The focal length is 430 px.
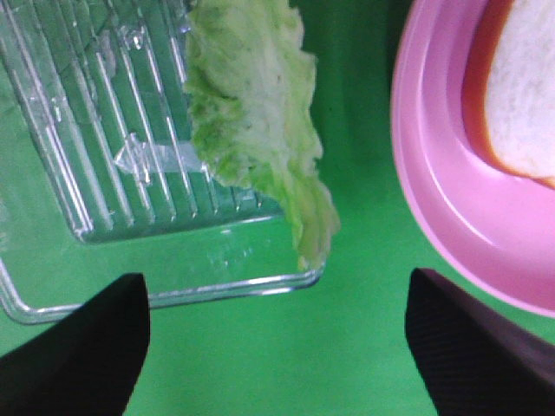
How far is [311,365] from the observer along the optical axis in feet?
0.83

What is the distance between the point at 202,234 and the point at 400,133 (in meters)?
0.11

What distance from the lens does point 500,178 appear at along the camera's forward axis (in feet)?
0.63

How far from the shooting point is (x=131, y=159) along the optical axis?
0.20 m

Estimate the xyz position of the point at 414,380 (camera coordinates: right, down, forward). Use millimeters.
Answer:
(82, 113, 255)

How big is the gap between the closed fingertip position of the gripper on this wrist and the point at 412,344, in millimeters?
39

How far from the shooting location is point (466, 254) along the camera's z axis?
19.0 centimetres

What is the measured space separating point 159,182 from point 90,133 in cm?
3.8

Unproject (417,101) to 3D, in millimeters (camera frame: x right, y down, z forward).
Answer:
(58, -36, 175)

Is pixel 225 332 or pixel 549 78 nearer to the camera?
pixel 549 78

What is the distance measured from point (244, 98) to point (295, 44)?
0.08m

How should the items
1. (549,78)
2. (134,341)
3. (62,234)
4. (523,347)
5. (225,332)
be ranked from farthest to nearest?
1. (225,332)
2. (62,234)
3. (549,78)
4. (134,341)
5. (523,347)

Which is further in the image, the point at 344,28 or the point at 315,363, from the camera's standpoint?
the point at 315,363

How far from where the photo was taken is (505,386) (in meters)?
0.07

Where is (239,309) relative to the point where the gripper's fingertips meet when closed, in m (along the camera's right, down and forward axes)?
(-0.020, 0.035, 0.117)

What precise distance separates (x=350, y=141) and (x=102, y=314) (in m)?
0.14

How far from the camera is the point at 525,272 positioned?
0.20 m

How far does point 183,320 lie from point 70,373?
17.0 cm

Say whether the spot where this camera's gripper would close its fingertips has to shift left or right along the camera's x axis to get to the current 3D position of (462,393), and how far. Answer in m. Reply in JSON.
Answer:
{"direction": "right", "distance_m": 0.040}

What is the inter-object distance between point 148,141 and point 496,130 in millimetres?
149

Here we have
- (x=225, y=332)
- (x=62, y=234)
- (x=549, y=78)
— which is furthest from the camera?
(x=225, y=332)

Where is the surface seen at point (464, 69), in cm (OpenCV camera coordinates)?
(7.8, -4.9, 17.8)

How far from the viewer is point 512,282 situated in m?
0.20

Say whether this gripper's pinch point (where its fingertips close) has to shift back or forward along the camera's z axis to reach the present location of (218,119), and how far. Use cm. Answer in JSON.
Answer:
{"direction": "forward", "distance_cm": 7.3}

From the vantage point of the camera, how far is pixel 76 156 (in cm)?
20.4

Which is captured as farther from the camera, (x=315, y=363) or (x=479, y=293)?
(x=315, y=363)

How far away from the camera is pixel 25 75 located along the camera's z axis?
190 mm
